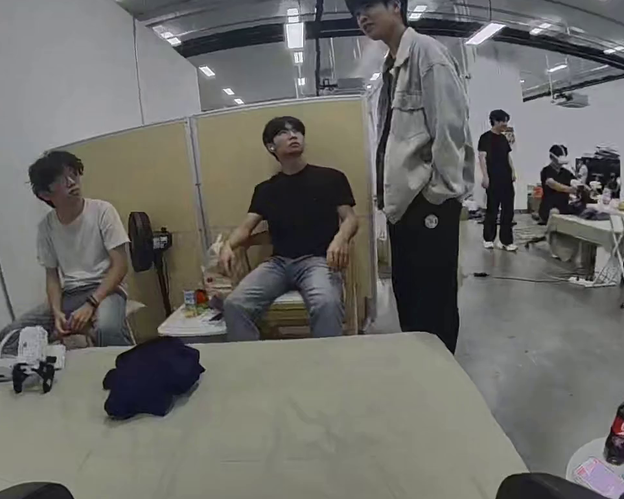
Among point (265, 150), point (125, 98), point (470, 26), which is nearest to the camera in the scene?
point (265, 150)

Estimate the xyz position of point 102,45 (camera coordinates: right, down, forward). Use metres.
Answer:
(-1.848, -1.975, 2.750)

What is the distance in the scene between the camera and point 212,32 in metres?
5.967

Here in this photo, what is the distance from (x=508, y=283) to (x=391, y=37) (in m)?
2.552

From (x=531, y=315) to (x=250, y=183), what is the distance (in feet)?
6.840

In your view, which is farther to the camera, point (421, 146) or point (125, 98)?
point (125, 98)

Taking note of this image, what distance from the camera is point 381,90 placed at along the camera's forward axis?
1377 millimetres

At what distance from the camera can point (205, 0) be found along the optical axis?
557.9cm

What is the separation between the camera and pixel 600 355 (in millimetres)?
1678

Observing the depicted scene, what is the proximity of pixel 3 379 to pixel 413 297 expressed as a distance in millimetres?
1536

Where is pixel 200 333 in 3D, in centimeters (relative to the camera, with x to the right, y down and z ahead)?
(-51.7, 38.2, 162.4)

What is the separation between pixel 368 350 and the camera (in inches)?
41.02

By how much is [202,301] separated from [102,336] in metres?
0.670

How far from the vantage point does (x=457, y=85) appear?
3.644 ft

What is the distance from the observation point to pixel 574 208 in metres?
3.607

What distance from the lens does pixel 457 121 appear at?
44.11 inches

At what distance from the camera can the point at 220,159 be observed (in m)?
2.057

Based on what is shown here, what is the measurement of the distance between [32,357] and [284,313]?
104.7cm

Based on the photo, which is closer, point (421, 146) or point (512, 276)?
point (421, 146)

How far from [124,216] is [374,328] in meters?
1.727

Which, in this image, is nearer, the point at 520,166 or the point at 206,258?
the point at 206,258

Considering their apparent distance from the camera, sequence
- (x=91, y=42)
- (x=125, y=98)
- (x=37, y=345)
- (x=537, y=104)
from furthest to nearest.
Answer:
(x=537, y=104) > (x=125, y=98) > (x=91, y=42) > (x=37, y=345)

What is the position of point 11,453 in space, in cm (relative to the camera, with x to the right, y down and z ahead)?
(-71.2, 45.5, 57.8)
